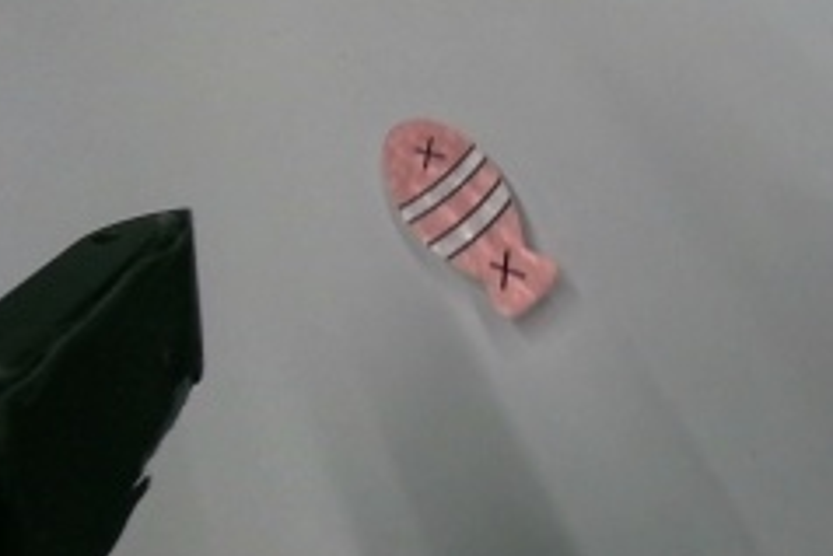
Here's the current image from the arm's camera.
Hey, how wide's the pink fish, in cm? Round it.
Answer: 2cm
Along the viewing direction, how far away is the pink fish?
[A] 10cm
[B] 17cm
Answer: B
